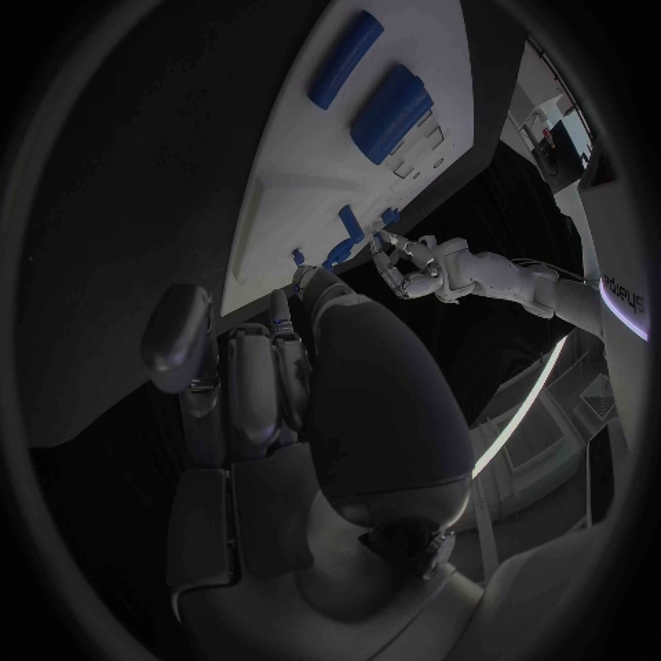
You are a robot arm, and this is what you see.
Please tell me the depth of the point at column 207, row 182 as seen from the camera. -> 89 mm
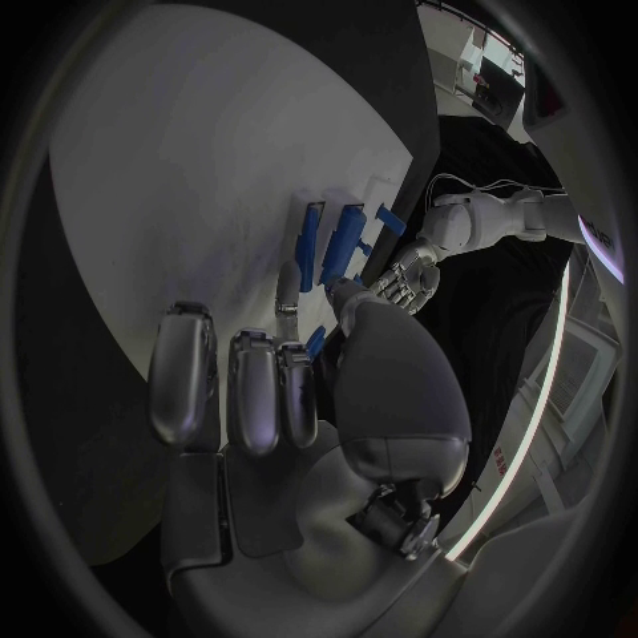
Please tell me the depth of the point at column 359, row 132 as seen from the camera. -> 110 mm
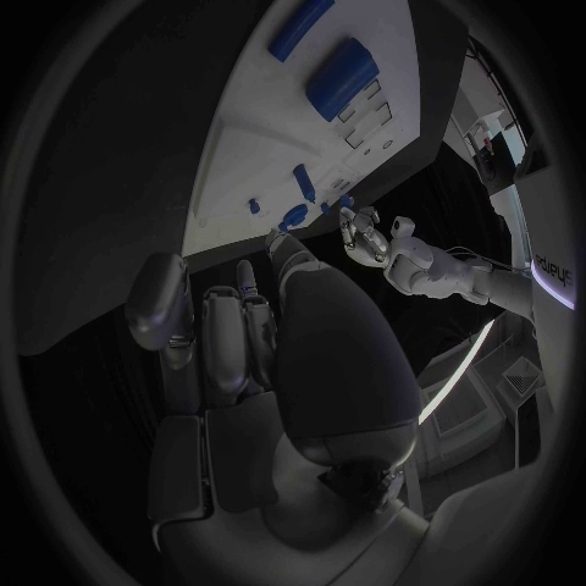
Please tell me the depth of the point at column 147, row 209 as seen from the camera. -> 126 mm
